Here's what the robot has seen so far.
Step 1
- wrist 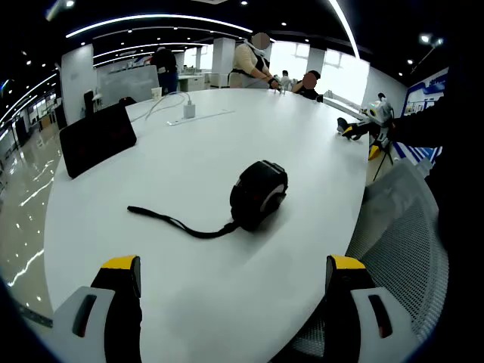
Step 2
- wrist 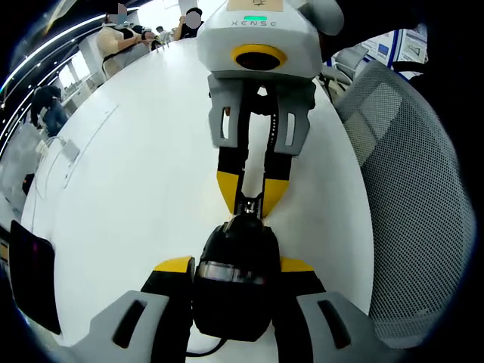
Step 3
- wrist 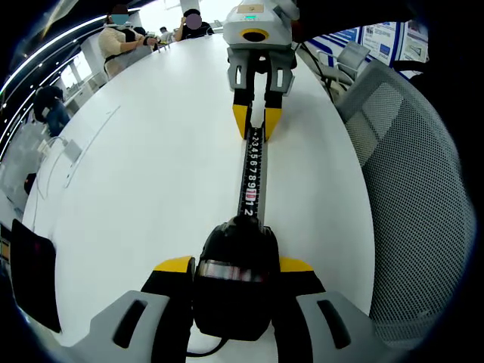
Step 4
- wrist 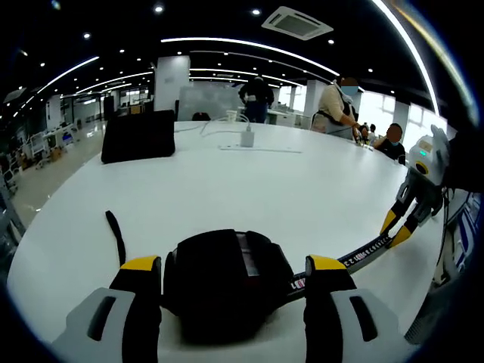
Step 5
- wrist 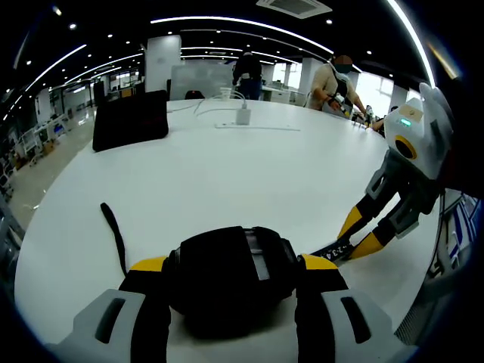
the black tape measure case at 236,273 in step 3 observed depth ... 3 inches
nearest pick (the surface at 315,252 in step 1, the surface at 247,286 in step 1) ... The surface at 247,286 in step 1
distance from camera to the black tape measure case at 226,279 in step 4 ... 3 inches
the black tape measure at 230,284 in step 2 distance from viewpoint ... 3 inches
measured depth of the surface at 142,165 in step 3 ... 9 inches
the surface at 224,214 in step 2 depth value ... 7 inches
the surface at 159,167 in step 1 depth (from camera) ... 13 inches
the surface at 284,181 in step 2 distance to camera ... 6 inches
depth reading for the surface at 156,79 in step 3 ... 17 inches
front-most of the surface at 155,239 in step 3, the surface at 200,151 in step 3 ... The surface at 155,239 in step 3
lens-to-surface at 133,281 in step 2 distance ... 5 inches
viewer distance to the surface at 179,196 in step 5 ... 9 inches
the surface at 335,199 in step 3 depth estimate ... 7 inches
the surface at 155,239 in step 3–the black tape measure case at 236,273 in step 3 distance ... 5 inches
